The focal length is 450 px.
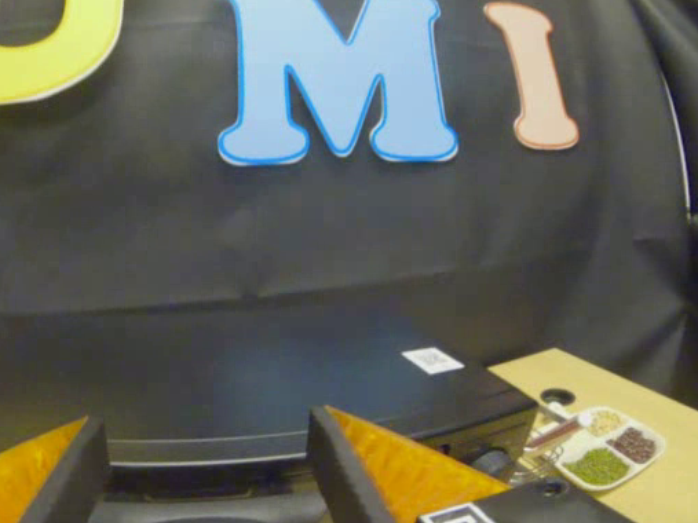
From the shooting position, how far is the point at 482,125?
2.228ft

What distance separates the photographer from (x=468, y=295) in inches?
27.74

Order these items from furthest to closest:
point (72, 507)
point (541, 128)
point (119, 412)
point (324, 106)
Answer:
point (541, 128)
point (324, 106)
point (119, 412)
point (72, 507)

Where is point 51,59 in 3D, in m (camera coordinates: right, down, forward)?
(-0.349, -0.290, 0.397)

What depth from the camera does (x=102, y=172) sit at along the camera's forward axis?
464 millimetres

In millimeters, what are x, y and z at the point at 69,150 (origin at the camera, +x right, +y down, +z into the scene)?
(-333, -155, 439)

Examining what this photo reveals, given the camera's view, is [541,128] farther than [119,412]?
Yes

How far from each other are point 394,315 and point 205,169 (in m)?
0.311

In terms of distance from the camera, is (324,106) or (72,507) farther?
(324,106)

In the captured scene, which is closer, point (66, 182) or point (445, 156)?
point (66, 182)

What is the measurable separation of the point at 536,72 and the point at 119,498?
911 mm

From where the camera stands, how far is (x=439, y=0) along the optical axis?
632mm

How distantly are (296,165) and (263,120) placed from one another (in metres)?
0.081

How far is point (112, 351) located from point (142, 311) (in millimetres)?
244

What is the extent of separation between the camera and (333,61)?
56.6 cm

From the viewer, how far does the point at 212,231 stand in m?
0.538

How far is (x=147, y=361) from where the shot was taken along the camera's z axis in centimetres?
28.1

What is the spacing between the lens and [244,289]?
0.567m

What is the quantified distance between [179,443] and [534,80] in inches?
33.40

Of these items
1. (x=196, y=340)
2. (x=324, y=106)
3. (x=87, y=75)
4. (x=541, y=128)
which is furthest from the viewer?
(x=541, y=128)

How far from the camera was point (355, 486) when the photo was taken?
0.104 metres

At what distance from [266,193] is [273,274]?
0.402 feet

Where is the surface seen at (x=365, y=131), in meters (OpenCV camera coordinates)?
(0.031, -0.204, 0.599)
